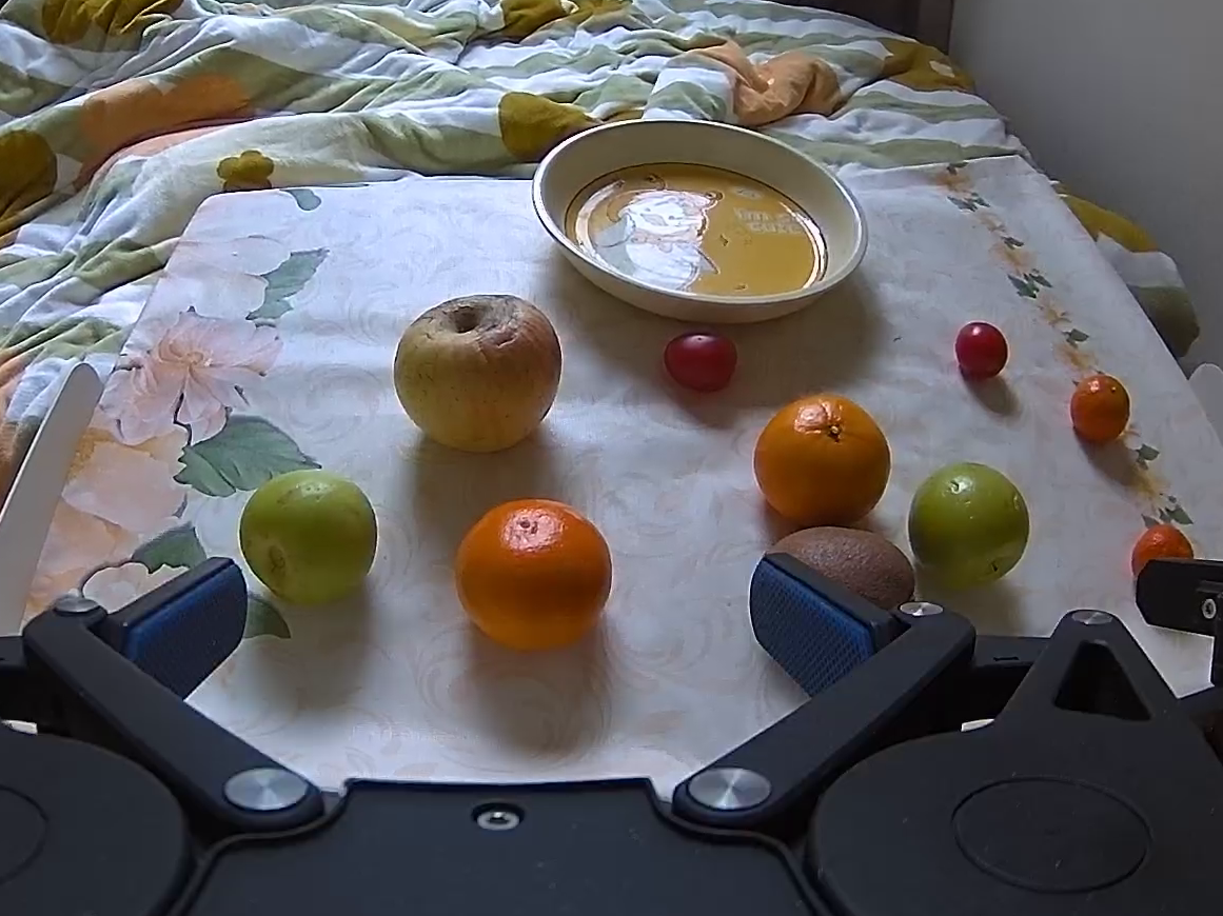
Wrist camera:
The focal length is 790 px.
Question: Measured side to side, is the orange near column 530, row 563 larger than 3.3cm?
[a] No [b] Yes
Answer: b

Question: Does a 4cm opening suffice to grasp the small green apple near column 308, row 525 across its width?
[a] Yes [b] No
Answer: b

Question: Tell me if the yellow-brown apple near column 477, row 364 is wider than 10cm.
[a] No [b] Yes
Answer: a

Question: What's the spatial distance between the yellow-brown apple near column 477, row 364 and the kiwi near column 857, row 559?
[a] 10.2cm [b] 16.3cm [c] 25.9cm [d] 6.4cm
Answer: b

